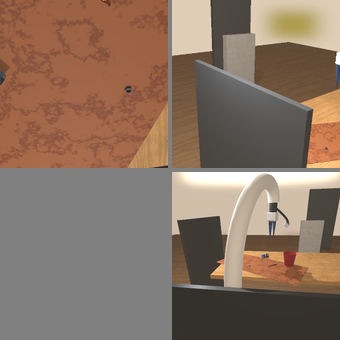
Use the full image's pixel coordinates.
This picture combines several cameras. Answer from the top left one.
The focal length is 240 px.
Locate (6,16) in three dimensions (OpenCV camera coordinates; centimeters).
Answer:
(-9.3, -8.2, 28.1)

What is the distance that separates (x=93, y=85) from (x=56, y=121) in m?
0.095

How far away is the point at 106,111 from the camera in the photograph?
0.387 m

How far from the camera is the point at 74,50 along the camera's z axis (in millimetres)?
315

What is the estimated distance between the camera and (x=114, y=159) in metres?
0.469

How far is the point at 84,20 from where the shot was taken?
0.950ft

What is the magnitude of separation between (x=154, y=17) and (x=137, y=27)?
0.022 m

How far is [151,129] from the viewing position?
1.382ft

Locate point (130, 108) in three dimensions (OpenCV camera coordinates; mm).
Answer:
(74, 39, 385)

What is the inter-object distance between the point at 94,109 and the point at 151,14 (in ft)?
0.558

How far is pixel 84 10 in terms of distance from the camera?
0.926 ft

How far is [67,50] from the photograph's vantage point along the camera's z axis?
314 mm

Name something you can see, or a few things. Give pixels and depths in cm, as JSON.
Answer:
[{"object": "nut", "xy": [129, 91], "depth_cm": 35.9}]

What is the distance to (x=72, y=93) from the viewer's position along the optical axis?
36.0 centimetres
